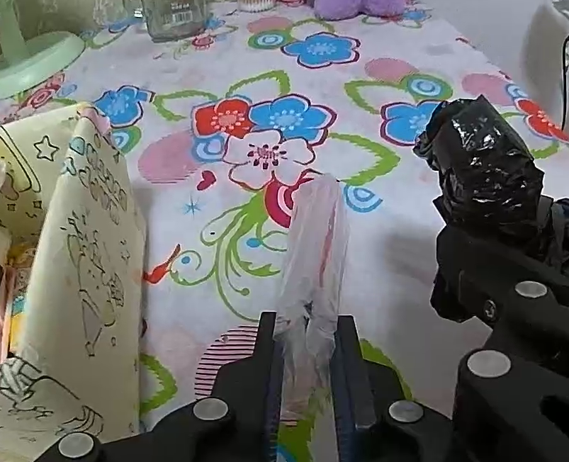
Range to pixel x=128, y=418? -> From where the picture was taken, pixel x=128, y=418 is about 163 mm away.
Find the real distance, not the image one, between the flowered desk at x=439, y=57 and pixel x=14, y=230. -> The vector from the flowered desk at x=439, y=57 to pixel x=14, y=230 has a length of 418 mm.
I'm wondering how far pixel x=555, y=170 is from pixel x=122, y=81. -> The estimated distance from pixel x=555, y=170 to pixel x=122, y=81 is 427 mm.
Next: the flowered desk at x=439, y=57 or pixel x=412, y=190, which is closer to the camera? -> Looking at the flowered desk at x=439, y=57 and pixel x=412, y=190, what sits nearer the lens is pixel x=412, y=190.
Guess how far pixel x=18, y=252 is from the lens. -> The distance between the lens and pixel x=18, y=252 is 220 mm.
